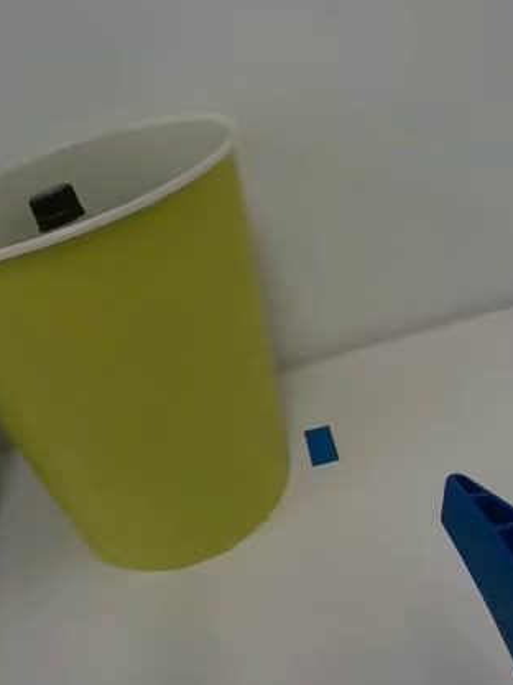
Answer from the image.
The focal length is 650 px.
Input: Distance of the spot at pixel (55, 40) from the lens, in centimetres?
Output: 38.9
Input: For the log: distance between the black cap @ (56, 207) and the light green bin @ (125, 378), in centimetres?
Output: 15.2
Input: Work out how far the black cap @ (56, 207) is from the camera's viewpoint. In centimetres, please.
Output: 40.6
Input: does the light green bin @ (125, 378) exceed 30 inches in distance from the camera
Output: no
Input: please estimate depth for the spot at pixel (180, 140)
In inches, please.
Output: 16.1
